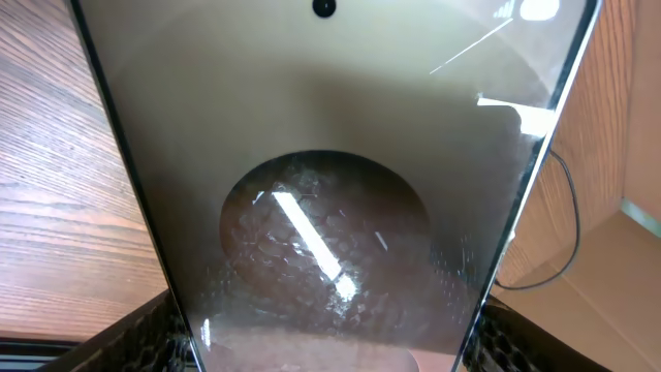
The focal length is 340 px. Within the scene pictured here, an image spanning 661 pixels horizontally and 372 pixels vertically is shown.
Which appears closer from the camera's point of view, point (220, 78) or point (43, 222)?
point (220, 78)

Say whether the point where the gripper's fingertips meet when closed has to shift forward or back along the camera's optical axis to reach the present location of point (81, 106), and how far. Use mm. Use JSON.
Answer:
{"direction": "forward", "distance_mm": 144}

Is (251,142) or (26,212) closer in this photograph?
(251,142)

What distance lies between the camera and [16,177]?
0.25 m

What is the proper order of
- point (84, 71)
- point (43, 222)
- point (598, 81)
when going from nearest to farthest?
point (84, 71) < point (43, 222) < point (598, 81)

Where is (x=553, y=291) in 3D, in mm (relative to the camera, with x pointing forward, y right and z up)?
(876, 584, -277)

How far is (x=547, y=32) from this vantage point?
2.01 inches

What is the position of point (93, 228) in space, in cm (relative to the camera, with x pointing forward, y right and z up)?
(30.9, -22.1, -3.9)

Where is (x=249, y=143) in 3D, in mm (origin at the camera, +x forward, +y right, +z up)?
(63, -15, 8)

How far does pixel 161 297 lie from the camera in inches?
3.29

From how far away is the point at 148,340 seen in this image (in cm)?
7.3

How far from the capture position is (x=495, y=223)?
2.70 inches

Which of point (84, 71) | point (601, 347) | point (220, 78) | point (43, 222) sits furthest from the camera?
point (601, 347)

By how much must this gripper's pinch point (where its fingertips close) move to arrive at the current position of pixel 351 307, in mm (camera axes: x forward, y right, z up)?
(-13, 6, 4)

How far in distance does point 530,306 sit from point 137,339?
104.4 centimetres

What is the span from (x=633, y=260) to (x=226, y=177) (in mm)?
1067

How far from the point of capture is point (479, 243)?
0.07m

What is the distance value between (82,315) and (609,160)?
87.0 centimetres

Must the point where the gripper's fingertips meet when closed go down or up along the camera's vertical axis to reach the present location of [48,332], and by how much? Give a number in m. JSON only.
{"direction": "down", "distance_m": 0.131}

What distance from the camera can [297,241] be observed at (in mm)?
73

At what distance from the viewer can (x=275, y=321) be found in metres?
0.09

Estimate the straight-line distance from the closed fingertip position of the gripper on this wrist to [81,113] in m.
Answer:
0.25

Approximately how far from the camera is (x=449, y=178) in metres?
0.07

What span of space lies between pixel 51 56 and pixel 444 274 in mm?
269

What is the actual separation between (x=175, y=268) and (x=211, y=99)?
41 mm

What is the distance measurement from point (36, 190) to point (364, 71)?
0.32 meters
